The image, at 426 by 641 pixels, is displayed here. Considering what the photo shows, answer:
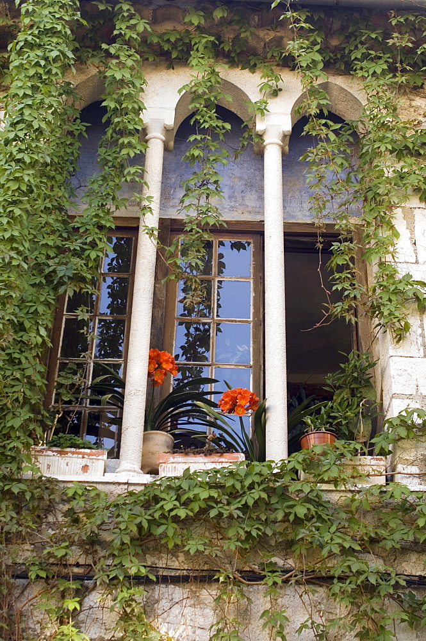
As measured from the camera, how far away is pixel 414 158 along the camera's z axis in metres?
5.64

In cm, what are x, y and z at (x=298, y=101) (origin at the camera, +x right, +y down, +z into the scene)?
(61, -155, 597)

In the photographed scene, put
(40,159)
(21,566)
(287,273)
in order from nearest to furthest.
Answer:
(21,566), (40,159), (287,273)

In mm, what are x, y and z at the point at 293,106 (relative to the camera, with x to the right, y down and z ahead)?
(567, -1505, 5910)

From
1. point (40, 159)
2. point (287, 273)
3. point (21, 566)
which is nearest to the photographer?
point (21, 566)

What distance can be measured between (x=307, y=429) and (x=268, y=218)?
139cm

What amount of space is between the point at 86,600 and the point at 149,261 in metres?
2.09

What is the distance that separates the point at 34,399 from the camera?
467 cm

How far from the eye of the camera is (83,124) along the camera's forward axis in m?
5.73

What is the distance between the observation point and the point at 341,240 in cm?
622

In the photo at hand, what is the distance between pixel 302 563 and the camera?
4344 millimetres

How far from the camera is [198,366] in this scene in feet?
18.7

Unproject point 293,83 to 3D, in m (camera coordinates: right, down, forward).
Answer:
(0.57, -1.68, 5.96)

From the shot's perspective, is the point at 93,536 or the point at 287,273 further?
the point at 287,273

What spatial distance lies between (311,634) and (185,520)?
0.85 metres

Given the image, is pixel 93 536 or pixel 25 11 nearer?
pixel 93 536

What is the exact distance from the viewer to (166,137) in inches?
231

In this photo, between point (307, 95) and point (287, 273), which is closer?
point (307, 95)

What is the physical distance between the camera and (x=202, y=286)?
570cm

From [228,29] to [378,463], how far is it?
3.27 m

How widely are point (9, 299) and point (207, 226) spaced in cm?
179

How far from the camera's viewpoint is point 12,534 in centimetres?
433

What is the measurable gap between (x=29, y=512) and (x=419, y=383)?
2.35 m
